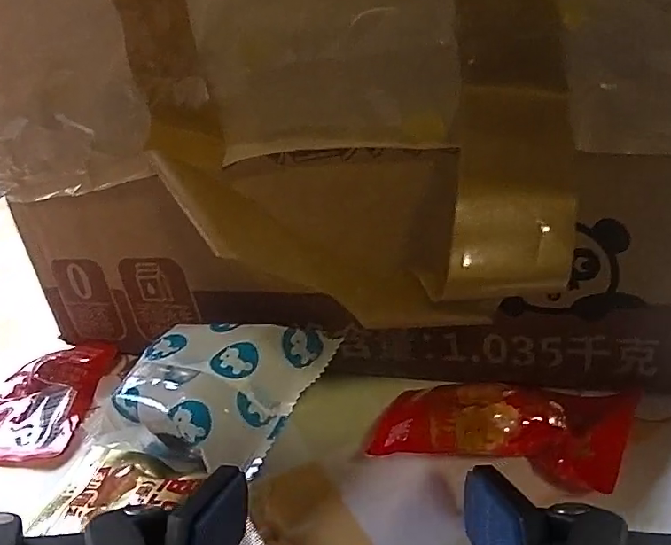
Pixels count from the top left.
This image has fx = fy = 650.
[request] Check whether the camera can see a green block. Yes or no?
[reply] No
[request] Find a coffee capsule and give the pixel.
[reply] I don't see any coffee capsule in this image.
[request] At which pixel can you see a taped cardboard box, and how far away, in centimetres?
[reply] (357, 85), 19.3 cm
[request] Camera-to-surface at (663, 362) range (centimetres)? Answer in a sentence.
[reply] The range from the camera to the surface at (663, 362) is 20.0 cm.
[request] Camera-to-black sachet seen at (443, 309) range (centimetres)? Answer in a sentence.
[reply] I can't answer that: there isn't a black sachet in the photo.
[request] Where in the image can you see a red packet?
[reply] (499, 431)
